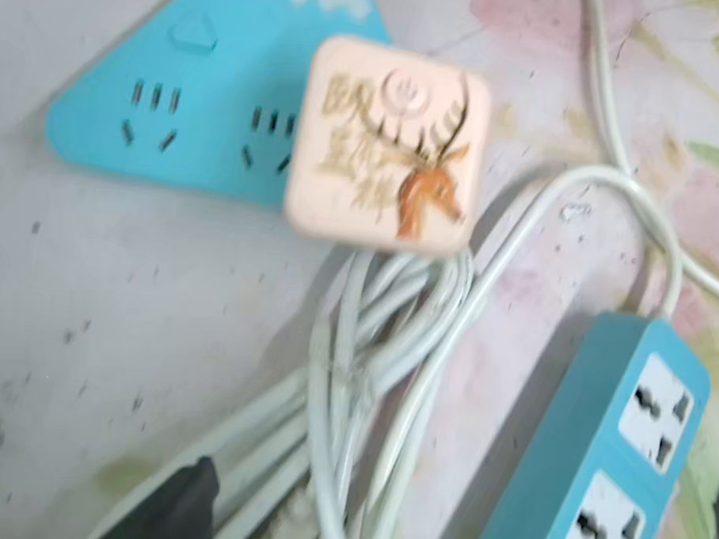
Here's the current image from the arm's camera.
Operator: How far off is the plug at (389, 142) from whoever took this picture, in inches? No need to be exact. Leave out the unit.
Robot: 6
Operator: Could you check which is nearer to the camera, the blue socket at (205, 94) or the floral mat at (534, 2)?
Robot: blue socket
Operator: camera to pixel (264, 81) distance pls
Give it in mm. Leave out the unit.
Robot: 212
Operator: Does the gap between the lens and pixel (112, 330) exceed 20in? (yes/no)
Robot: no
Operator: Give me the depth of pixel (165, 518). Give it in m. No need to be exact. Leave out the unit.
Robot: 0.09
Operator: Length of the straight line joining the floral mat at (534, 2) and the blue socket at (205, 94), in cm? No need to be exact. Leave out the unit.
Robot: 19
